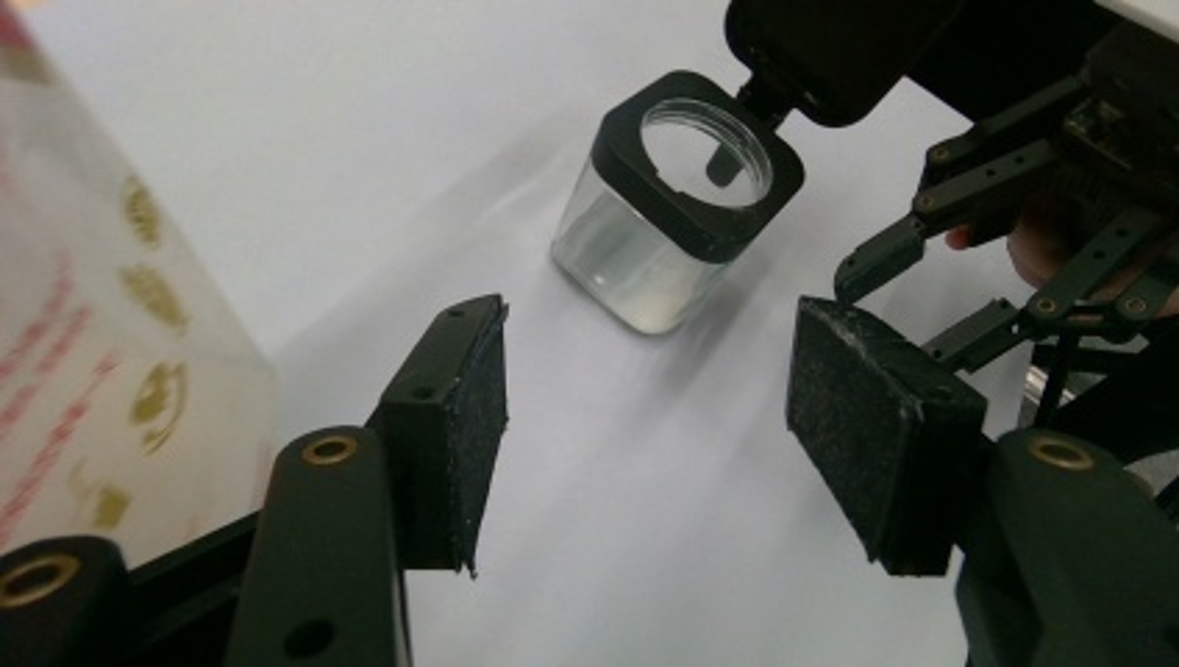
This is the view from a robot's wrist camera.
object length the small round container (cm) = 10.2
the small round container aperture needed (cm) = 6.7
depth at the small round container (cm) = 22.1
